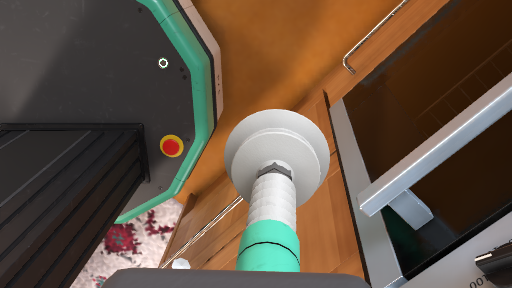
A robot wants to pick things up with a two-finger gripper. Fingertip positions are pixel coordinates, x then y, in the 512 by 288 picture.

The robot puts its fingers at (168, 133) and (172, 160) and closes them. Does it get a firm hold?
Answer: Yes

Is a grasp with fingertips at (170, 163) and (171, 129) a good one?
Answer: Yes

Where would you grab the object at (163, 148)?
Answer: [[170, 157], [171, 135]]

